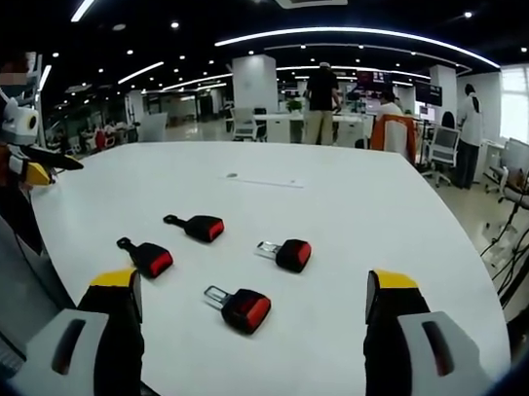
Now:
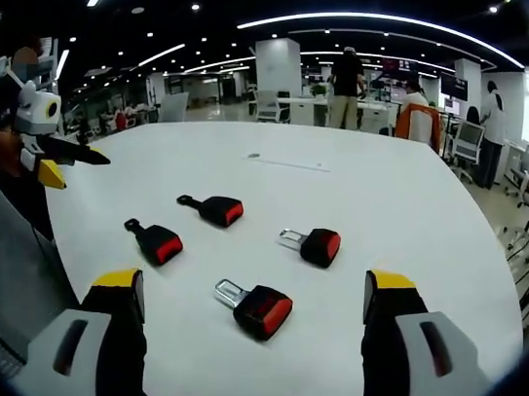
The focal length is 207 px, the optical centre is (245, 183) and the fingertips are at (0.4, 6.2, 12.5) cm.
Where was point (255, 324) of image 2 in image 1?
[240, 320]
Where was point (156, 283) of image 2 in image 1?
[150, 294]
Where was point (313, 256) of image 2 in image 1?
[287, 263]
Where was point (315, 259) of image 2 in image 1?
[289, 265]
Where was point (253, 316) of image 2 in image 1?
[238, 313]
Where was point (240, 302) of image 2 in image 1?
[226, 303]
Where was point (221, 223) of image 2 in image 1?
[205, 239]
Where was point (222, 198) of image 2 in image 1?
[205, 217]
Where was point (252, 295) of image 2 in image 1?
[236, 297]
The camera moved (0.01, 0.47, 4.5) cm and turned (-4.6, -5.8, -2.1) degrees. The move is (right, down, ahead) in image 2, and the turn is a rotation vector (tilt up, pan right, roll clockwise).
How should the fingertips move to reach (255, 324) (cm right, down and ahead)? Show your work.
In image 1: (240, 320)
Lens distortion: large, but it mostly cancels out here
Corrected for the turn = (240, 320) rotated by (4.6, 5.8, 2.1) degrees = (256, 298)
Disparity in y = 298 − 324 = -26 px
Pixels from centre = 298 − 183 = 115 px
Depth = (focal length × move down − pixels from centre × move ahead) ÷ disparity = (207 × 0.47 − 115 × 4.5) ÷ (-26) = (97.29 − 517.5) ÷ (-26) = -420.21 ÷ (-26) = 16.2 cm
Right of the camera ≈ 1.0 cm
Down from the camera ≈ 13.3 cm
From the fingertips = (right, down, depth) − fingertips = (1.0, 13.3, 16.2) − (0.4, 6.2, 12.5) = (0.6, 7.1, 3.7) cm
Between the fingers? no
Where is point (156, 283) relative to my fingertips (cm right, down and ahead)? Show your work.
In image 1: (150, 294)
Lens distortion: too large to triangulate
Estimated depth ≈ 23.8 cm
Right of the camera ≈ -12.1 cm
Down from the camera ≈ 13.7 cm
From the fingertips = (right, down, depth) − fingertips = (-12.1, 13.7, 23.8) − (0.4, 6.2, 12.5) = (-12.5, 7.5, 11.3) cm
Between the fingers? no
